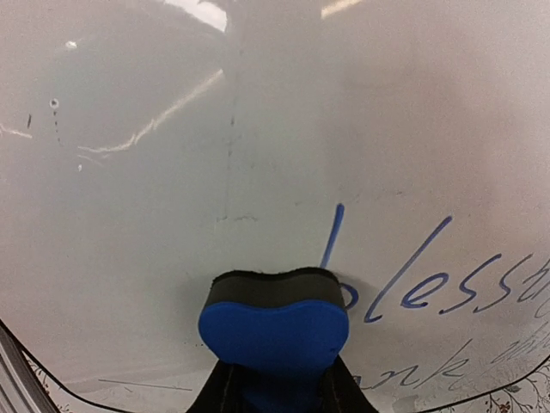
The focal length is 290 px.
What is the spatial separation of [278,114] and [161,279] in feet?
0.21

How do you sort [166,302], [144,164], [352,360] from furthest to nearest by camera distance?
[352,360], [166,302], [144,164]

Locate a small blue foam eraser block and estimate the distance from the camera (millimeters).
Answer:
[273, 330], 71 millimeters

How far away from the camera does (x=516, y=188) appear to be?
0.231 feet

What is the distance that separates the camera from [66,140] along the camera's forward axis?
0.208 ft

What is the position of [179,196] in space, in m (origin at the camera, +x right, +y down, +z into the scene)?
(-0.026, -0.002, 0.074)

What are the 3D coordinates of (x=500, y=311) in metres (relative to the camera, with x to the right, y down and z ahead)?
(0.106, 0.050, 0.105)

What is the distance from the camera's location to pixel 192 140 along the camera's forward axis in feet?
0.21

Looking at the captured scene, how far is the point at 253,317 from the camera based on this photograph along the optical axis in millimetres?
71

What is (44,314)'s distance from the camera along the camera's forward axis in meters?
0.10

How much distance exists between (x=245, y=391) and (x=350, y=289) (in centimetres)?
4.7

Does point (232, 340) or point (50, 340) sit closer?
point (232, 340)

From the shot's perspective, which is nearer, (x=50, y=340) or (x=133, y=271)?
(x=133, y=271)

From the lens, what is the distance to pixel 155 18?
0.05 m

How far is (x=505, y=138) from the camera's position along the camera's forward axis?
6.3 centimetres

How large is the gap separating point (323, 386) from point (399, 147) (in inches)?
2.65

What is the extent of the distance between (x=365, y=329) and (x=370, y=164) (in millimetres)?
68

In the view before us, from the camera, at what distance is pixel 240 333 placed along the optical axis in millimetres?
73
